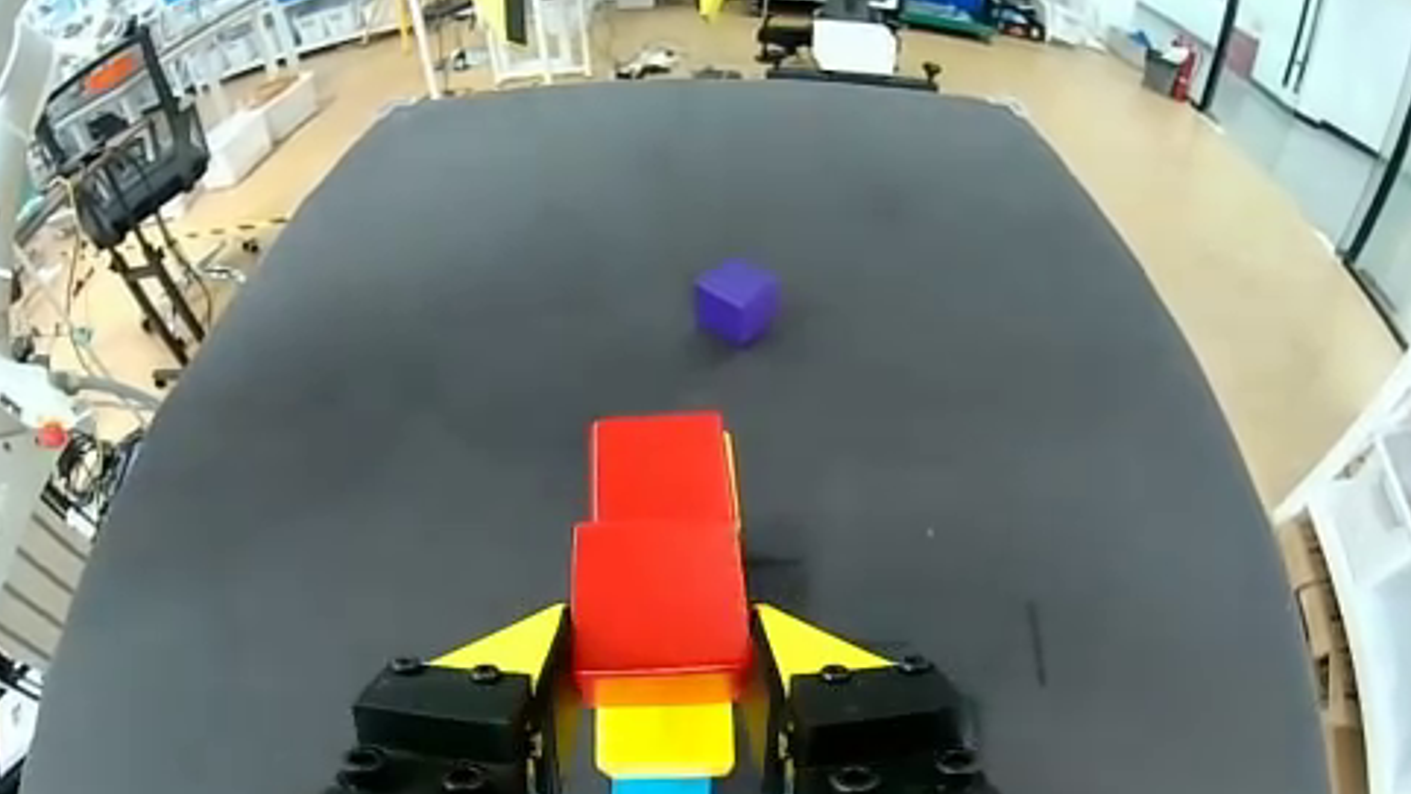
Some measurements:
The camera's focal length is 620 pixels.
> What's the distance to the purple cube from the camera position? In inches, please. A rough figure will do.
Around 12 in.
> For a 1 in opening, is the purple cube narrow enough?
no
